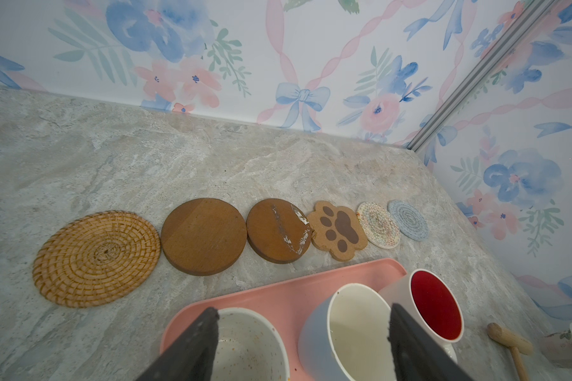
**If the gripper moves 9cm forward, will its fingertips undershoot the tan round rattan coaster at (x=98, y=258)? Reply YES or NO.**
YES

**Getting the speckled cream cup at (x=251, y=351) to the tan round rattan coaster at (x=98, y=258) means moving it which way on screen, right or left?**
left

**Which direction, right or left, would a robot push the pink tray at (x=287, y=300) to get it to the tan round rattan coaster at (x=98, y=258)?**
left

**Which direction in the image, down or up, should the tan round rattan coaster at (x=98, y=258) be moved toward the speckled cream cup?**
down

